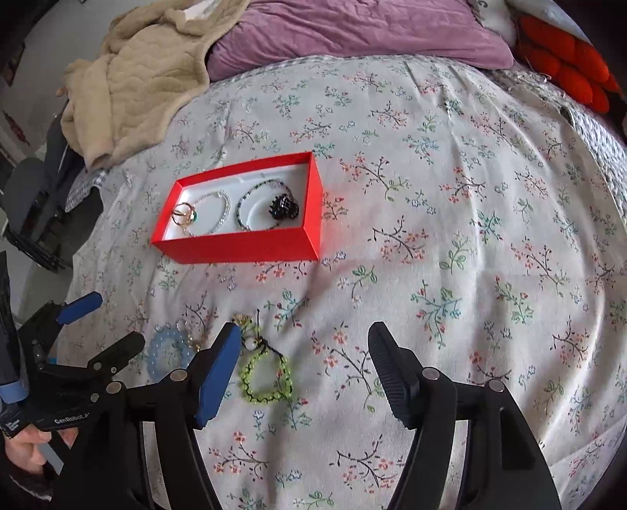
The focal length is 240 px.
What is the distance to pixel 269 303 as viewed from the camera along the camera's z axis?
0.721ft

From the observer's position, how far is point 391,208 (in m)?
0.232

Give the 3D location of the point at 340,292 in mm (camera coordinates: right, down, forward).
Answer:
(28, 24, 202)

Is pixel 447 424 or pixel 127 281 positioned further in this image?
pixel 127 281

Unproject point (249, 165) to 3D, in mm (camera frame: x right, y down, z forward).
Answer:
(-63, -108, 242)

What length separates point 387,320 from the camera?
0.184 m

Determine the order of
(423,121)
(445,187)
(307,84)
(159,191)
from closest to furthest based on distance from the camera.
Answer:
(445,187) < (423,121) < (307,84) < (159,191)

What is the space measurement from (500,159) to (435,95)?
0.139 m

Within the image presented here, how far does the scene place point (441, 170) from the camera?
0.752ft

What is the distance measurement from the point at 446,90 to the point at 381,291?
330 millimetres

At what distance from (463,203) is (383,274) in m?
0.121

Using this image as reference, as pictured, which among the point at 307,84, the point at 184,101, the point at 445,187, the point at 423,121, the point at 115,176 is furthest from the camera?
the point at 115,176

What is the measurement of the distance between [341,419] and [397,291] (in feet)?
0.375

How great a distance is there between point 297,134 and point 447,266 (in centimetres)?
26.6

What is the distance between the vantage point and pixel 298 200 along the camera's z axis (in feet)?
0.740

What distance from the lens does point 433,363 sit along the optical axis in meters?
0.160

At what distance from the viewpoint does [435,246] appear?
19.7 cm

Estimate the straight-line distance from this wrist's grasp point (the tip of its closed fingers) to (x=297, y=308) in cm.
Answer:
8.4

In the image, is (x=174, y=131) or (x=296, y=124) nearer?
(x=296, y=124)

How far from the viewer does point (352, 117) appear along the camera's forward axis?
29.6 cm

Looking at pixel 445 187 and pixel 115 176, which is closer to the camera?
pixel 445 187

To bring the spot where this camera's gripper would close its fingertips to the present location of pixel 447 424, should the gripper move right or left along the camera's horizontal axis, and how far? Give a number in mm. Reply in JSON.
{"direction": "right", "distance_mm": 38}

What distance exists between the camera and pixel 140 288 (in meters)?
0.271

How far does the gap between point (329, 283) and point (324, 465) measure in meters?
0.157

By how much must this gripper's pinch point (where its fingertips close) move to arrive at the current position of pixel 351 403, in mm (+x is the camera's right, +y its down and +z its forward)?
(34, 71, 35)

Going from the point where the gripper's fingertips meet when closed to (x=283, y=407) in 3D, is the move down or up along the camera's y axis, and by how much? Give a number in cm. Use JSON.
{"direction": "down", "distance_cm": 8.3}

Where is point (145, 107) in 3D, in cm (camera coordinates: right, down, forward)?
(-47.2, -45.9, 47.0)
